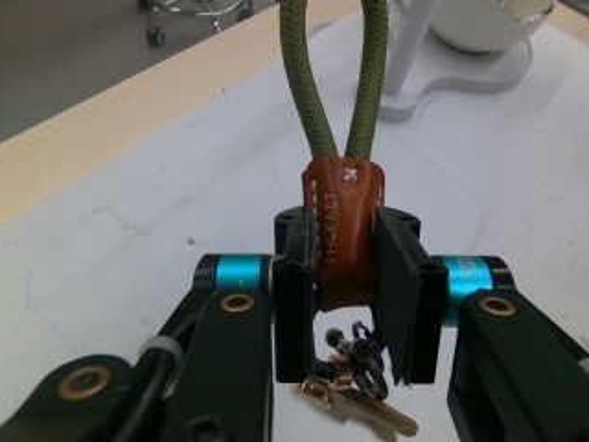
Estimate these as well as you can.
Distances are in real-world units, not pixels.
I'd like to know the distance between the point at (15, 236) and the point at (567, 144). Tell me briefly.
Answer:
Around 19 inches.
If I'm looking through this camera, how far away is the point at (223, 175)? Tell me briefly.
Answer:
Close to 12 inches.
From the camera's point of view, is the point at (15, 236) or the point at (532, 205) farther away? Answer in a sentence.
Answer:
The point at (532, 205), it's more distant.
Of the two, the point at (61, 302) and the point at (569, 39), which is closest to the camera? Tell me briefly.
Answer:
Should be the point at (61, 302).
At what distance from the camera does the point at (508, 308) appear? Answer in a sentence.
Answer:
It's 3 inches away.
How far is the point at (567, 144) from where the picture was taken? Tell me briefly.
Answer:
Roughly 15 inches from the viewpoint.
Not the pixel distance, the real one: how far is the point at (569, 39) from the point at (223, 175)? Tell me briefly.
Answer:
19 inches
